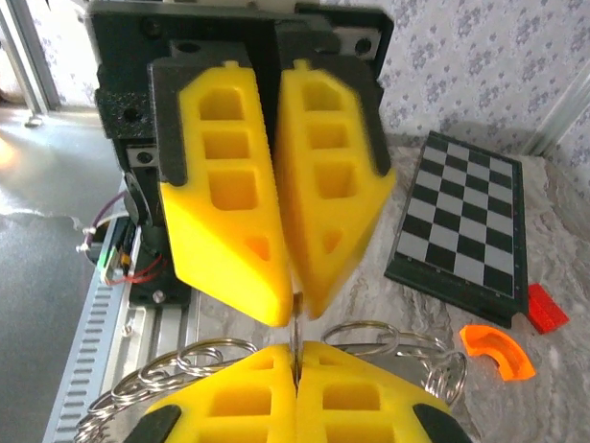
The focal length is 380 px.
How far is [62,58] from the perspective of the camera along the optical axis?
616 millimetres

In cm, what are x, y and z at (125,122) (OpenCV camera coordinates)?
(-5.8, -3.4, 12.6)

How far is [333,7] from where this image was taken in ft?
0.420

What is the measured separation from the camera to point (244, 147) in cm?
9.2

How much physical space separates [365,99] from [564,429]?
0.501 m

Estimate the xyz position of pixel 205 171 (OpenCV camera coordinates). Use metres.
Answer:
(-0.020, -0.011, 0.084)

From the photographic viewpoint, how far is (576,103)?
2.509 feet

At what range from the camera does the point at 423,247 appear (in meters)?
0.518

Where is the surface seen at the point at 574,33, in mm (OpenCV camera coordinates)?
(503, -340, 674)

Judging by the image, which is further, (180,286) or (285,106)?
(180,286)

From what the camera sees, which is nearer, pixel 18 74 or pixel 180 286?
pixel 180 286

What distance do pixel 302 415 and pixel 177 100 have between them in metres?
0.074

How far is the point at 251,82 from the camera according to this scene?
9.7 centimetres

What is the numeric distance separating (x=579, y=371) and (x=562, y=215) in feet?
1.061

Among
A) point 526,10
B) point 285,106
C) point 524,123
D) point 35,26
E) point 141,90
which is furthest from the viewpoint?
point 524,123

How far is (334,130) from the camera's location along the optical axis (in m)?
0.098

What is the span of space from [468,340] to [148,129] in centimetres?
46.5

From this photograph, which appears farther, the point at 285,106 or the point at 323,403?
the point at 285,106

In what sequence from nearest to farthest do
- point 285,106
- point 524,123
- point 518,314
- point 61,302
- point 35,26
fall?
point 285,106
point 61,302
point 518,314
point 35,26
point 524,123

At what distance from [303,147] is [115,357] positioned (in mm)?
398

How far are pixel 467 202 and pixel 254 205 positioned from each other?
1.921 feet

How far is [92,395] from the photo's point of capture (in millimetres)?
370

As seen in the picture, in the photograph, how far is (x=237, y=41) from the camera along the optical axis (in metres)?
0.113
